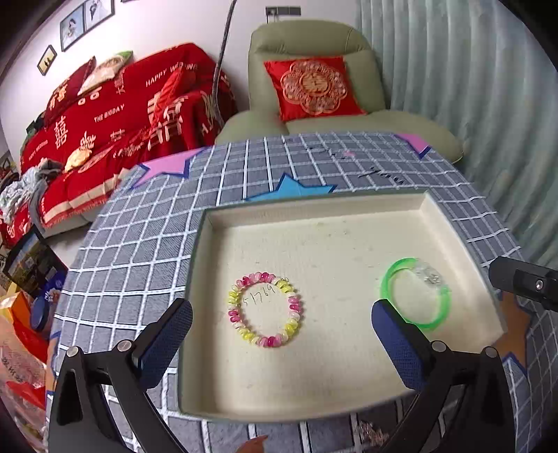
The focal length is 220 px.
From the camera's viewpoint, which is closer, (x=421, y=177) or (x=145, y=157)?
(x=421, y=177)

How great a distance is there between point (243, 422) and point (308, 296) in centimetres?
12.8

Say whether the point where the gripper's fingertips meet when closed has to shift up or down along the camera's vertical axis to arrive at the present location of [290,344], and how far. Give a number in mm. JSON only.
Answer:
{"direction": "down", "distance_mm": 53}

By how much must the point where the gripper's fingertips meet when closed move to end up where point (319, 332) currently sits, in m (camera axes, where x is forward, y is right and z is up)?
(0.039, 0.032, -0.045)

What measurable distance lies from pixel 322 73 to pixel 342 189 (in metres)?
0.876

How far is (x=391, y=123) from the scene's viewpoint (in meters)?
0.779

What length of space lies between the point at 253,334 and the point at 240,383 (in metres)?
0.045

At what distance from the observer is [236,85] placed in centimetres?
120.7

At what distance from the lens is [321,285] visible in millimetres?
200

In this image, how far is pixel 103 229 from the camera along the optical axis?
0.285 m

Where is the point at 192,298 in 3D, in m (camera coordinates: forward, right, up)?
(0.171, -0.078, -0.052)

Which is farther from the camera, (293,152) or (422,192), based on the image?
(293,152)

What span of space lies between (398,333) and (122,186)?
529mm

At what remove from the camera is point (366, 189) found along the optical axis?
301mm

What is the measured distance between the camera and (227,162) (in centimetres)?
37.9

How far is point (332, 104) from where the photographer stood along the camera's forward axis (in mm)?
827

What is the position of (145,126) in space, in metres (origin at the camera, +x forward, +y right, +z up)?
(1.014, -0.849, 0.700)

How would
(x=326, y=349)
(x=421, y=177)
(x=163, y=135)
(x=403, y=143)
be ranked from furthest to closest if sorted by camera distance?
(x=163, y=135) → (x=403, y=143) → (x=421, y=177) → (x=326, y=349)

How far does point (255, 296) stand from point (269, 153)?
29.4 cm

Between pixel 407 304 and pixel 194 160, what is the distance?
1.470 ft

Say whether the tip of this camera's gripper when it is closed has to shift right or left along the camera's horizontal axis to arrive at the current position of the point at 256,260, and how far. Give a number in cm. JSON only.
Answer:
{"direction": "left", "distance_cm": 2.6}

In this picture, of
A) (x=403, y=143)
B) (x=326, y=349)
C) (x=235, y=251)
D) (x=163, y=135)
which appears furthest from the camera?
(x=163, y=135)

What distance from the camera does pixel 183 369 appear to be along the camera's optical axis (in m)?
0.126

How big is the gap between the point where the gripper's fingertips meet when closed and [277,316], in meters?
0.061

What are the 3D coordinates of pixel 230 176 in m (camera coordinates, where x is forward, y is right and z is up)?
(0.345, -0.086, 0.105)

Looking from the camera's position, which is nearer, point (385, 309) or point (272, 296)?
point (385, 309)

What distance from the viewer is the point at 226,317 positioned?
183mm
